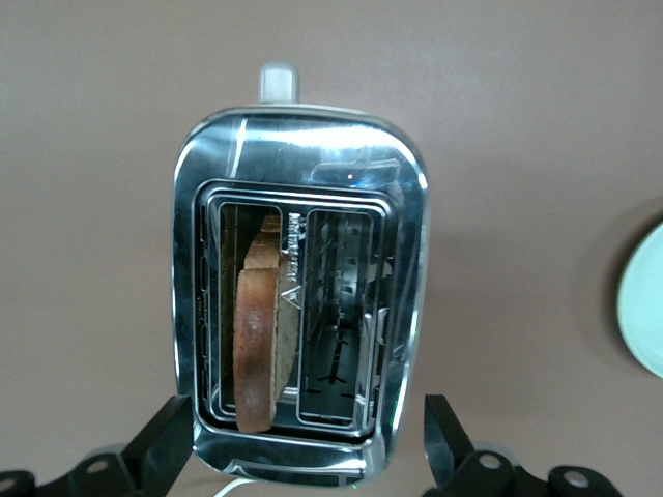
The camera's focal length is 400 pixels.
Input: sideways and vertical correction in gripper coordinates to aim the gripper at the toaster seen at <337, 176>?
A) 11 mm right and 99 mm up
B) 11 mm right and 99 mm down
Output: A)
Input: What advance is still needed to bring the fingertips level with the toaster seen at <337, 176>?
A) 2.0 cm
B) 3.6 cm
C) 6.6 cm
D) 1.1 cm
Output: C)
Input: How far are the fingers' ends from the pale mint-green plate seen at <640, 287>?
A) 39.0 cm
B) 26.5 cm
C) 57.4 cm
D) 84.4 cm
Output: A)
